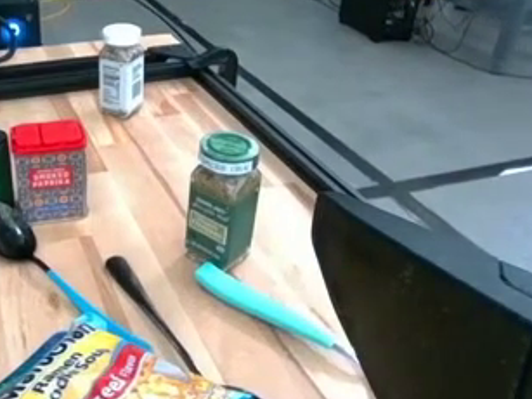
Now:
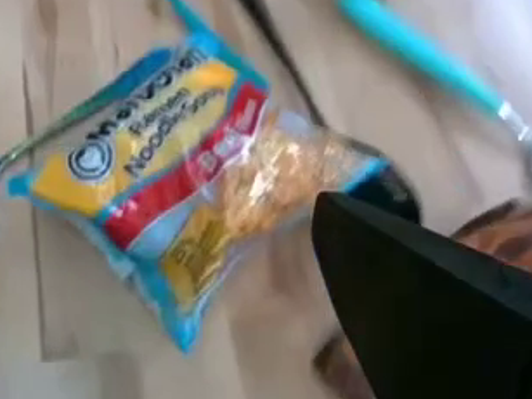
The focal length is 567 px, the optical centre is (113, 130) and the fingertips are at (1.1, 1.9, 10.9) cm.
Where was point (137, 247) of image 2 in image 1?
out of view
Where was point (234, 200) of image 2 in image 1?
out of view
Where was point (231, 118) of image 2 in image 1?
[115, 369]
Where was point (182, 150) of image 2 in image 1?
[78, 398]
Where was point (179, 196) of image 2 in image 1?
out of view
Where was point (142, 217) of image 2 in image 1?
out of view
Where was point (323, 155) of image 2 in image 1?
[194, 391]
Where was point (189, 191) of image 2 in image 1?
out of view
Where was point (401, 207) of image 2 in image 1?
out of view
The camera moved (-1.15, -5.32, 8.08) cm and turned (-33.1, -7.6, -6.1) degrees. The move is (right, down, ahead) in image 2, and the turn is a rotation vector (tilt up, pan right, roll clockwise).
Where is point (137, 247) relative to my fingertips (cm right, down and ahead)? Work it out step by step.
In image 1: out of view, so can't triangulate
Depth ≈ 24.8 cm
Right of the camera = (x − centre x) × depth ÷ focal length = (137 − 113) × 24.8 ÷ 567 = 1.0 cm
Down from the camera = (y − centre y) × depth ÷ focal length = (247 − 130) × 24.8 ÷ 567 = 5.1 cm
From the fingertips = (right, down, depth) − fingertips = (1.0, 5.1, 24.8) − (1.1, 1.9, 10.9) = (-0.1, 3.2, 13.9) cm
If I closed now, would that point be between the fingertips? no
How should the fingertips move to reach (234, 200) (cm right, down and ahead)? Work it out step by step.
In image 1: out of view, so can't triangulate
Depth ≈ 23.3 cm
Right of the camera = (x − centre x) × depth ÷ focal length = (234 − 113) × 23.3 ÷ 567 = 5.0 cm
Down from the camera = (y − centre y) × depth ÷ focal length = (200 − 130) × 23.3 ÷ 567 = 2.9 cm
From the fingertips = (right, down, depth) − fingertips = (5.0, 2.9, 23.3) − (1.1, 1.9, 10.9) = (3.9, 1.0, 12.4) cm
If I closed now, would that point be between the fingertips? no
